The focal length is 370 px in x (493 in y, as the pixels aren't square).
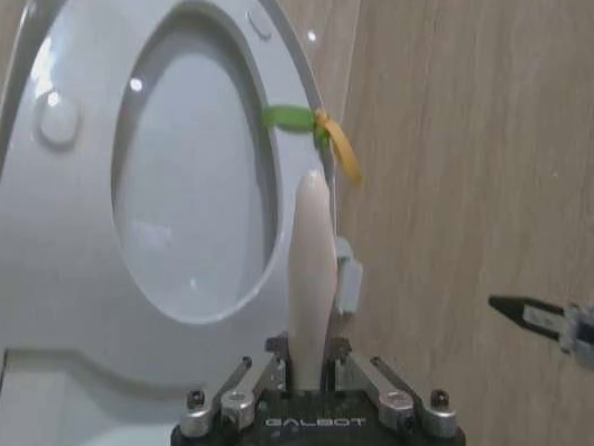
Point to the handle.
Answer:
(311, 280)

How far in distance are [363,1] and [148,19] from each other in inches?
26.18

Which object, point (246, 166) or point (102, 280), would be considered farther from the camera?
point (246, 166)

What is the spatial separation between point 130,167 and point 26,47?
5.12 inches

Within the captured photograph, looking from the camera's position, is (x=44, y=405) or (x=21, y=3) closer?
(x=44, y=405)

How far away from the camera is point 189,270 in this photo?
0.462 m

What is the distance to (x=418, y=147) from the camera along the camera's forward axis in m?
0.763

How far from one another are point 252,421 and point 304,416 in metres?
0.017

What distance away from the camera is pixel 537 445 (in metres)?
0.531

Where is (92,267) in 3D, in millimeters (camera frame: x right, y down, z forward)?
(-192, 31, 337)

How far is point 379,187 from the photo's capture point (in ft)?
2.711

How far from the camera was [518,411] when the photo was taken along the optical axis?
0.556m

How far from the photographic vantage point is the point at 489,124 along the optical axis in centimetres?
65.7

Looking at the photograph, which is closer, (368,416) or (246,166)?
(368,416)

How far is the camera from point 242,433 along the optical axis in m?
0.114

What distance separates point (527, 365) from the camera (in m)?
0.555

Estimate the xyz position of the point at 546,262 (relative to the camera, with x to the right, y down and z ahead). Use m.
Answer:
(0.384, 0.046, 0.559)

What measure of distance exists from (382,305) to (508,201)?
291 millimetres
